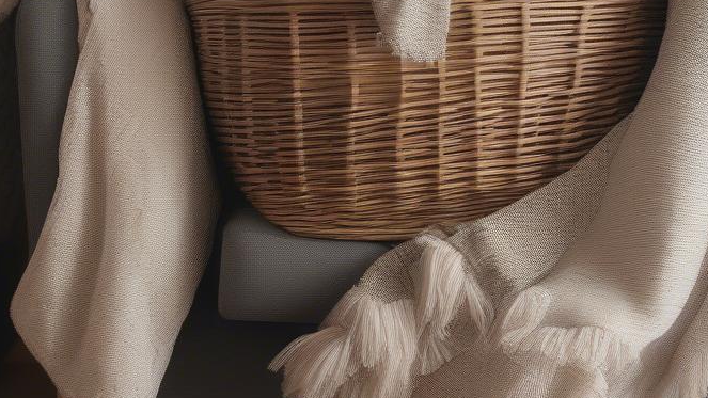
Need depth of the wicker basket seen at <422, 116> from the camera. Its depth is about 2.23 m.
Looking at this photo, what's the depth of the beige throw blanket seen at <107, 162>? Approximately 2.26 m.
